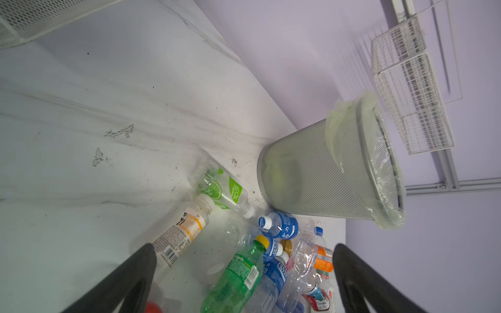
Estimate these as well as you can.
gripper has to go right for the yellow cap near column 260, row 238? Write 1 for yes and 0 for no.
1
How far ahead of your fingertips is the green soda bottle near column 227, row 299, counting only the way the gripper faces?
Around 0.095 m to go.
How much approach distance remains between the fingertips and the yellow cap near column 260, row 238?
The yellow cap near column 260, row 238: 0.191 m.
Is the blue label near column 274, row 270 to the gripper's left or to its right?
That's right.
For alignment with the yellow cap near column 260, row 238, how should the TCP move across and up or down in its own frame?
The sideways and vertical offset from the gripper's axis to the yellow cap near column 260, row 238 is 0.032 m to the right and 0.223 m down.
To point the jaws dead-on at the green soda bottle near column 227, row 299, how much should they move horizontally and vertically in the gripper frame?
You'd move 0.028 m to the left and 0.237 m down.
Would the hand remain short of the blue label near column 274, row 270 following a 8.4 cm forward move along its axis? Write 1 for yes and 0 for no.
1
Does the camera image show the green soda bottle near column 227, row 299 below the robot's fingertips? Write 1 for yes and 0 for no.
1.
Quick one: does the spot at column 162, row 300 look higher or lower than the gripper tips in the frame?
In the frame, the spot at column 162, row 300 appears lower than the gripper tips.
